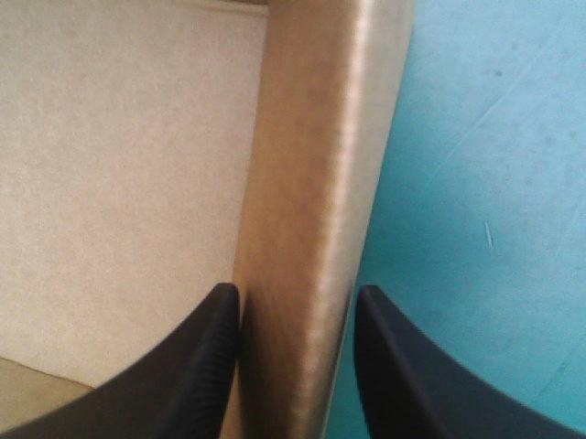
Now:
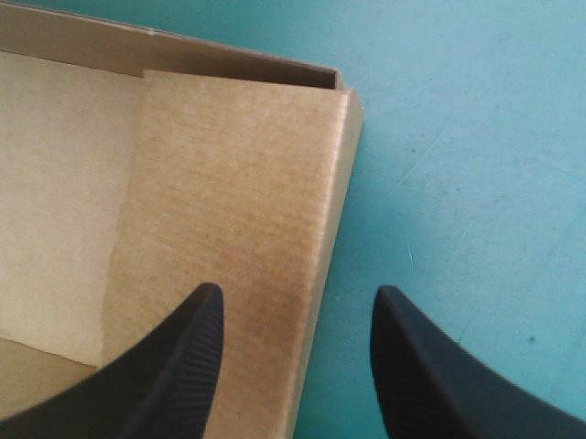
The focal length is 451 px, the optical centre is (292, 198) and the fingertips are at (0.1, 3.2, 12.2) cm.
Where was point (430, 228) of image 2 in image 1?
[523, 196]
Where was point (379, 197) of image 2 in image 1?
[441, 149]
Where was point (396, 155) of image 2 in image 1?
[470, 83]
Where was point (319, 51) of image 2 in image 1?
out of view
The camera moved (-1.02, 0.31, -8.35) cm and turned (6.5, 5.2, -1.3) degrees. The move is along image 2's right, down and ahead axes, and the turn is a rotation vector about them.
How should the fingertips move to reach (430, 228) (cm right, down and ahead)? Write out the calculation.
Match in image 1: (523, 196)
Lens distortion: small
Without the rotation = (523, 196) rotated by (-6.5, -5.2, 1.3) degrees = (474, 251)
Parallax in x = 474 - 430 = 44 px
Pixels from centre = 474 - 292 = 182 px
Depth = (focal length × move right - pixels from centre × move ahead) / parallax = (451 × (-1.02) - 182 × (-8.35)) / 44 = (-460.02 - (-1519.7)) / 44 = 1059.68 / 44 = 24.1 cm
Right of the camera = (x - centre x) × depth / focal length = (430 - 292) × 24.1 / 451 = 7.4 cm
Down from the camera = (y - centre y) × depth / focal length = (228 - 198) × 24.1 / 451 = 1.6 cm
From the fingertips = (right, down, depth) - fingertips = (7.4, 1.6, 24.1) - (0.1, 3.2, 12.2) = (7.3, -1.6, 11.9) cm
Between the fingers? no
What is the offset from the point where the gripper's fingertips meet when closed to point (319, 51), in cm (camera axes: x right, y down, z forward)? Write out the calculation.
Match in image 1: out of view, so can't triangulate
Estimated depth ≈ 25.4 cm
Right of the camera = (x - centre x) × depth / focal length = (319 - 292) × 25.4 / 451 = 1.5 cm
Down from the camera = (y - centre y) × depth / focal length = (51 - 198) × 25.4 / 451 = -8.3 cm
From the fingertips = (right, down, depth) - fingertips = (1.5, -8.3, 25.4) - (0.1, 3.2, 12.2) = (1.4, -11.5, 13.2) cm
Between the fingers? no
